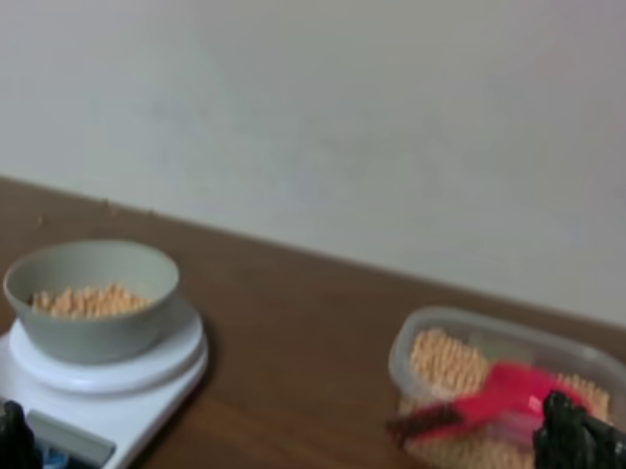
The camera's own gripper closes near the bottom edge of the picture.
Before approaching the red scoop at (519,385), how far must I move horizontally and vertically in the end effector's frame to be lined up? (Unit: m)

0.158 m right, 0.132 m down.

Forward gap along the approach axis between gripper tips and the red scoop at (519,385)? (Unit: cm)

20.1 cm.

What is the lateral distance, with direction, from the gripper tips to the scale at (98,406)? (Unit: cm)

12.1 cm left.

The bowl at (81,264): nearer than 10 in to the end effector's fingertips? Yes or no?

No.

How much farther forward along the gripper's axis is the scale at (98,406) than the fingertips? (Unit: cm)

19.6 cm.

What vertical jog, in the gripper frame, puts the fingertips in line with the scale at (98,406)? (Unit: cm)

14.6 cm down.

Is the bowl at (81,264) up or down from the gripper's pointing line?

Down.

